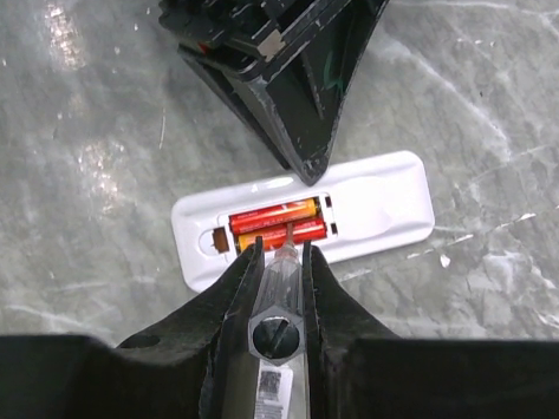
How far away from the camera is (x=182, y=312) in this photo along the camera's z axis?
0.307 ft

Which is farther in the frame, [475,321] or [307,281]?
[475,321]

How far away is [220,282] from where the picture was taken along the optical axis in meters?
0.110

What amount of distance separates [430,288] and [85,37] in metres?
0.227

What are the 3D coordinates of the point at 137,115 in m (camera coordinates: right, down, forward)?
(-0.073, -0.049, 0.242)

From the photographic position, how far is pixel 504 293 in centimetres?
25.9

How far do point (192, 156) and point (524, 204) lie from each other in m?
0.189

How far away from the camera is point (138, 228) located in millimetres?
242

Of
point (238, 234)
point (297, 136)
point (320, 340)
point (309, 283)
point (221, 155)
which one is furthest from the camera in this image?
point (221, 155)

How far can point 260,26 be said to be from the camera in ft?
0.477

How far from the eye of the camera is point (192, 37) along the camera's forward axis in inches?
6.57

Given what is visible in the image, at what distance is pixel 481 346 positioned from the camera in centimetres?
3.4

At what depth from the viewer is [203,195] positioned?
22.6 cm

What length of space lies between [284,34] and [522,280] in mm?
200

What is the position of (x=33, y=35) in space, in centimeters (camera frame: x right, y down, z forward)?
(-12.5, -8.8, 23.8)

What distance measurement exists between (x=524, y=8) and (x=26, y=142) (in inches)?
11.19

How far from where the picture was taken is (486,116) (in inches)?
10.19

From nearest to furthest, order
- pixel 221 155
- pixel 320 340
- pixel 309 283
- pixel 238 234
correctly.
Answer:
1. pixel 320 340
2. pixel 309 283
3. pixel 238 234
4. pixel 221 155

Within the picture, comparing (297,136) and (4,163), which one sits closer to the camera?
(297,136)

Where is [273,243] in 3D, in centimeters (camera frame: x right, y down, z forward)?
(-0.3, 1.7, 22.8)

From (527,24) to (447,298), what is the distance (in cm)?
16.6

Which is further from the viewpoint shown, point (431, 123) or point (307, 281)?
point (431, 123)
